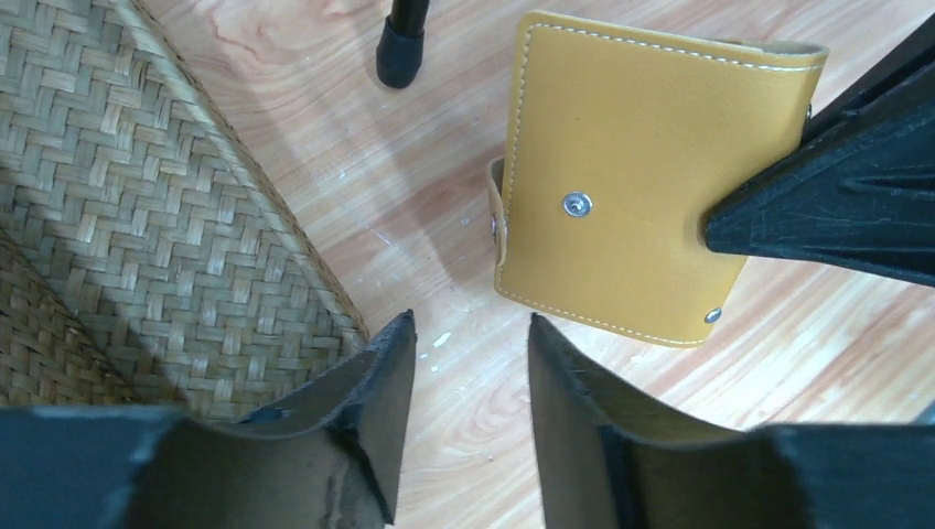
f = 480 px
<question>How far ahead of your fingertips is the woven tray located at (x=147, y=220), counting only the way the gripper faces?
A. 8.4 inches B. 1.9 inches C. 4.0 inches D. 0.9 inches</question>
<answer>B.</answer>
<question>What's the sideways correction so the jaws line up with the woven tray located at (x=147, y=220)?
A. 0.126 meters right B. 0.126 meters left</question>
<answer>B.</answer>
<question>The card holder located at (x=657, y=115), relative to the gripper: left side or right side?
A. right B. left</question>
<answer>A.</answer>
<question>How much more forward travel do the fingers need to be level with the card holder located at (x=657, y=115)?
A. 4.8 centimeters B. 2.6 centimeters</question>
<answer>B.</answer>
